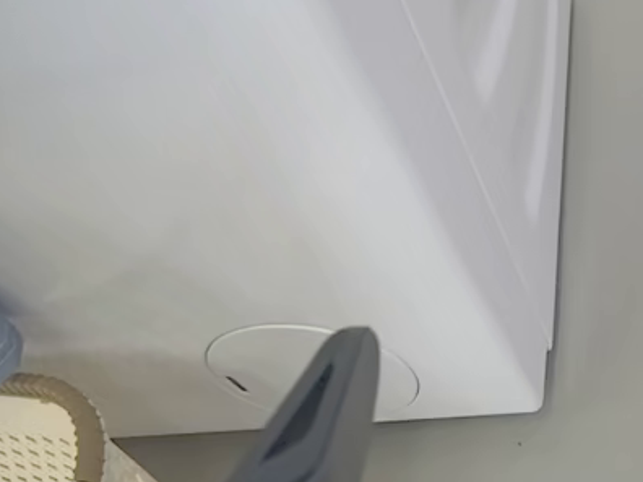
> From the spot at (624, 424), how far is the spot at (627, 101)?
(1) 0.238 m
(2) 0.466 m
(1) 0.238 m
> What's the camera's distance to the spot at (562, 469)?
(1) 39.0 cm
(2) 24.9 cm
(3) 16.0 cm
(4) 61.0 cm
(1) 39.0 cm
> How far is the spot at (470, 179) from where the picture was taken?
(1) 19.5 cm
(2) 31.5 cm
(2) 31.5 cm
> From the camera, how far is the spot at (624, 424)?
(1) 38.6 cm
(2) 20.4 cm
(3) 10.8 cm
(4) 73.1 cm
(1) 38.6 cm
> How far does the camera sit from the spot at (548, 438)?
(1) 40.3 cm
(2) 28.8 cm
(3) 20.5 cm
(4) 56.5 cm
(1) 40.3 cm
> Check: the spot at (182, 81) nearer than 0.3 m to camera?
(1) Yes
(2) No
(1) Yes
